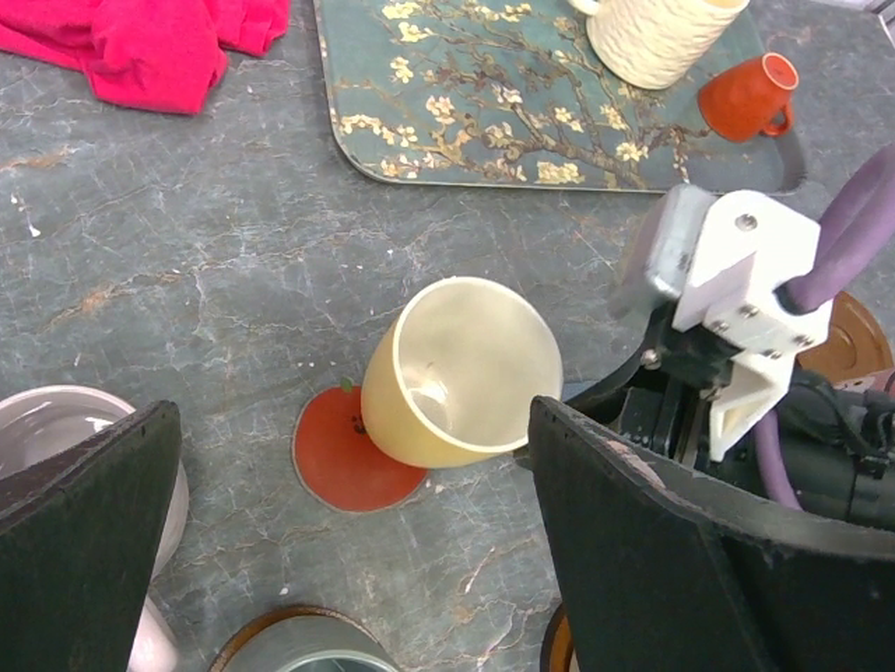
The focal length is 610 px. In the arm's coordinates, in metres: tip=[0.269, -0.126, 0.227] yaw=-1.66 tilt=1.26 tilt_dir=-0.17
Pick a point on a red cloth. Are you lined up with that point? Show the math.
Red cloth: pixel (141, 45)
Going straight down, the gripper lands at: (258, 504)
Error right in the picture ≈ -0.093 m
Error up in the picture ≈ 0.269 m
Picture right, in the arm's axes = (cos(yaw), sin(yaw)) = (cos(-1.66), sin(-1.66)) = (-0.089, -0.996)
Picture up, in the arm's axes = (-sin(yaw), cos(yaw)) = (0.996, -0.089)
Move = error right × picture right + error up × picture up = -0.093 × (-0.089, -0.996) + 0.269 × (0.996, -0.089) = (0.276, 0.069) m
Goal = tip + move = (0.269, -0.126) + (0.276, 0.069) = (0.545, -0.057) m
Distance to move = √(0.276² + 0.069²) = 0.284 m
Lined up (within 0.02 m)? 0.284 ≥ 0.02, so no
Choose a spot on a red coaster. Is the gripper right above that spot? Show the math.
Red coaster: pixel (351, 476)
Going straight down, the gripper lands at: (258, 504)
Error right in the picture ≈ 0.055 m
Error up in the picture ≈ 0.017 m
Picture right, in the arm's axes = (cos(yaw), sin(yaw)) = (cos(-1.66), sin(-1.66)) = (-0.089, -0.996)
Picture up, in the arm's axes = (-sin(yaw), cos(yaw)) = (0.996, -0.089)
Move = error right × picture right + error up × picture up = 0.055 × (-0.089, -0.996) + 0.017 × (0.996, -0.089) = (0.012, -0.056) m
Goal = tip + move = (0.269, -0.126) + (0.012, -0.056) = (0.281, -0.182) m
Distance to move = √(0.012² + (-0.056)²) = 0.057 m
Lined up (within 0.02 m)? 0.057 ≥ 0.02, so no
